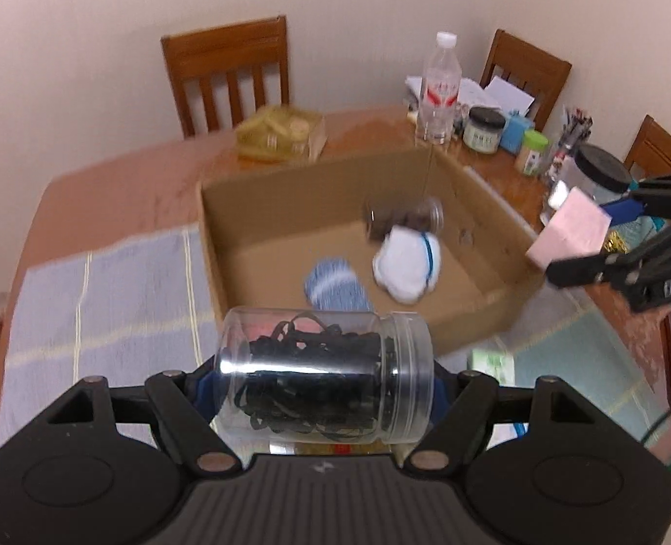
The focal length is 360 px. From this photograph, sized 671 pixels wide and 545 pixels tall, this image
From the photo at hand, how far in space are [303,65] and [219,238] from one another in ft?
3.116

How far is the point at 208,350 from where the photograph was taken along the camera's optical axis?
34.6 cm

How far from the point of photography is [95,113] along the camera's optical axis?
89.3 centimetres

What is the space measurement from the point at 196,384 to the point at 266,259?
0.324 meters

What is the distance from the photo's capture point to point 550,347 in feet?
1.185

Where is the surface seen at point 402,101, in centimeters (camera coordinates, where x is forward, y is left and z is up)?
(133.3, -27.4, 68.7)

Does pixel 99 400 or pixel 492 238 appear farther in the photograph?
pixel 492 238

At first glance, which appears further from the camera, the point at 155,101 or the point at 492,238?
the point at 155,101

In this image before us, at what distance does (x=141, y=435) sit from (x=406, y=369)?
285 mm

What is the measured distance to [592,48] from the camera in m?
0.807

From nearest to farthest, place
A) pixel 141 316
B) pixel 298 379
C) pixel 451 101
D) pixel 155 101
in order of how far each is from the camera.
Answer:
pixel 298 379
pixel 141 316
pixel 451 101
pixel 155 101

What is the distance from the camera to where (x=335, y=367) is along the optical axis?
0.115 metres

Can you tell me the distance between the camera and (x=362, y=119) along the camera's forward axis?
0.694m

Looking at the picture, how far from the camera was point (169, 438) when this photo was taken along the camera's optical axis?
67mm

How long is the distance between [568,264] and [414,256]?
208mm

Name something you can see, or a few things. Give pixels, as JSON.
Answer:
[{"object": "clear jar", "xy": [325, 375]}]

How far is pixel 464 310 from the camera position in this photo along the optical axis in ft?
0.864

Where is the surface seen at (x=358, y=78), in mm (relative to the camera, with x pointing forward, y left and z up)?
(1197, -88, 710)
